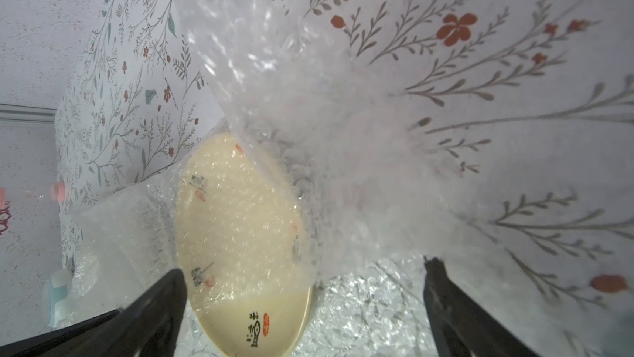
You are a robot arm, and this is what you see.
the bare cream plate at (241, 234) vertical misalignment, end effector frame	0.06 meters down
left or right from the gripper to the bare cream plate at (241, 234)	left
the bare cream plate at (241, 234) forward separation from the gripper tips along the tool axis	0.08 meters
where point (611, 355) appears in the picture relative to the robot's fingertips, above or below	below
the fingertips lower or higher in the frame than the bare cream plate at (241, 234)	lower
